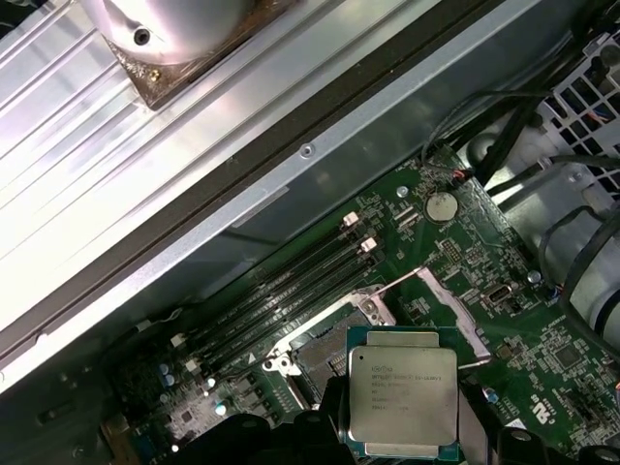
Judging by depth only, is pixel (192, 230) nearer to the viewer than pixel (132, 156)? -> yep
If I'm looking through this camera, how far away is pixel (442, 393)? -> 14.5 cm
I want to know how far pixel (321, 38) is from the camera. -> 29.5 cm
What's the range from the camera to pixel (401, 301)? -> 25.8 cm
